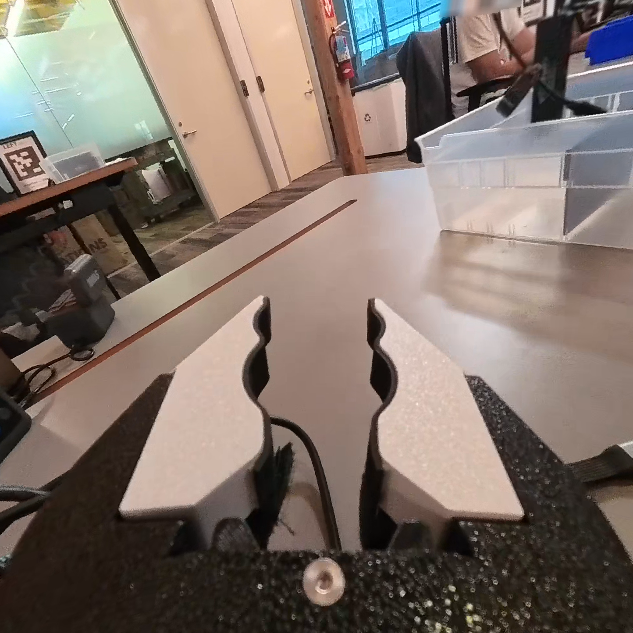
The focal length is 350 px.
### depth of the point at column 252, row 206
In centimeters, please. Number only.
432.1

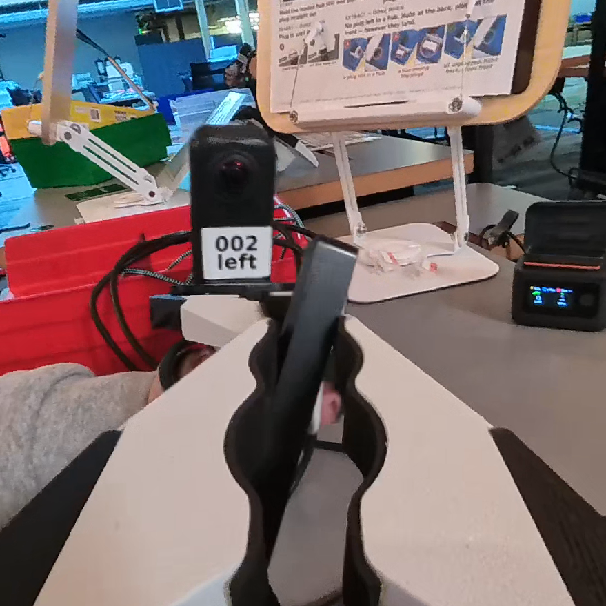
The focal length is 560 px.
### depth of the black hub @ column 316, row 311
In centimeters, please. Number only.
13.5

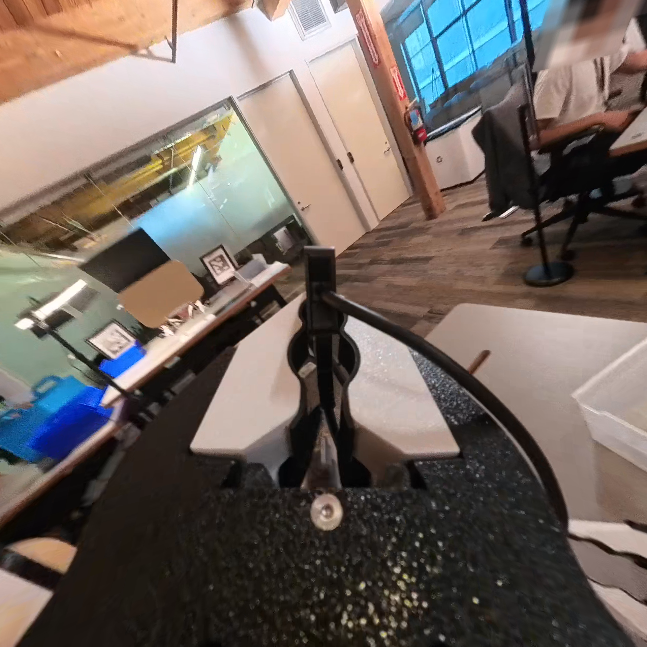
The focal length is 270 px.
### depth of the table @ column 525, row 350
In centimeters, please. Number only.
57.4

